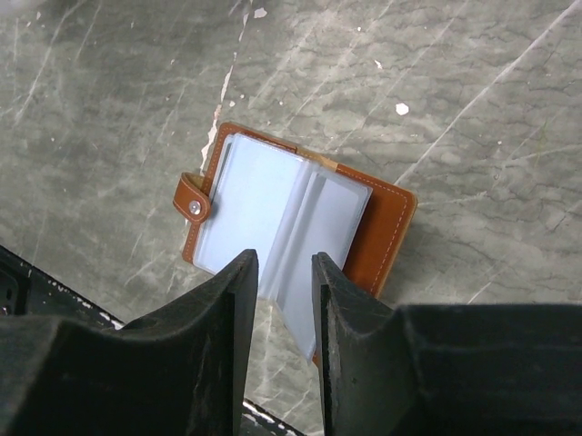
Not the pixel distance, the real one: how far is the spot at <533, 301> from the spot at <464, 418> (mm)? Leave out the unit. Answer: 202
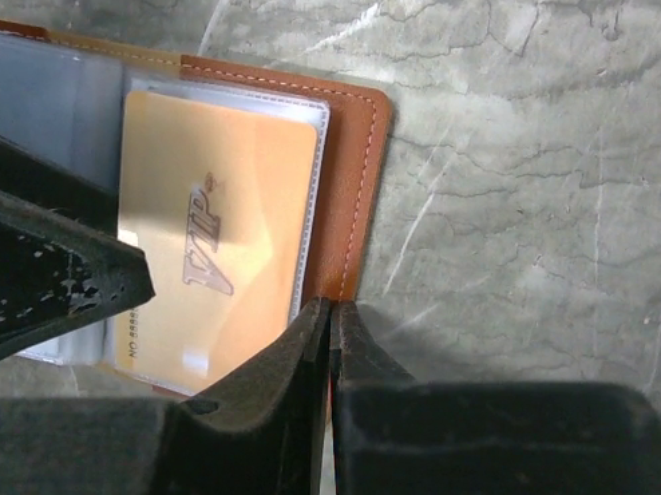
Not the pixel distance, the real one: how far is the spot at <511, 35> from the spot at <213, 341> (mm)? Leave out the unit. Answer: 116
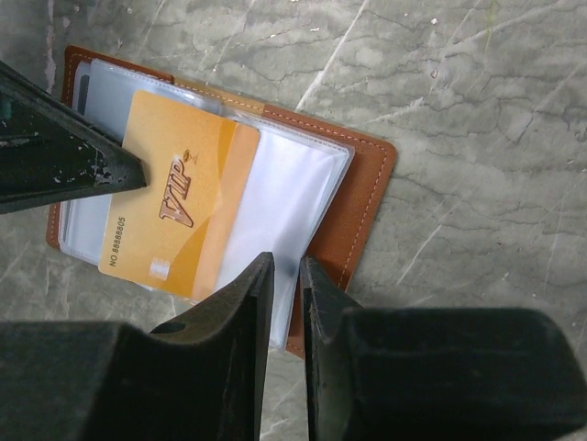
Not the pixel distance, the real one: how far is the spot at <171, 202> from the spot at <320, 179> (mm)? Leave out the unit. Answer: 68
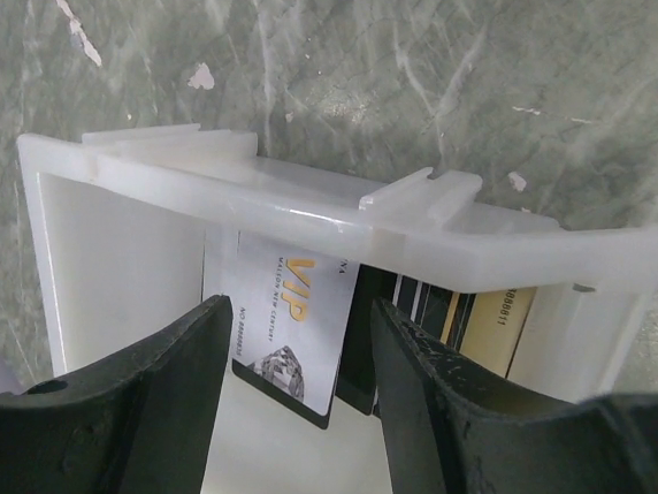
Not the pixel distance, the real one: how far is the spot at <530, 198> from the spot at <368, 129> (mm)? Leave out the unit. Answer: 61
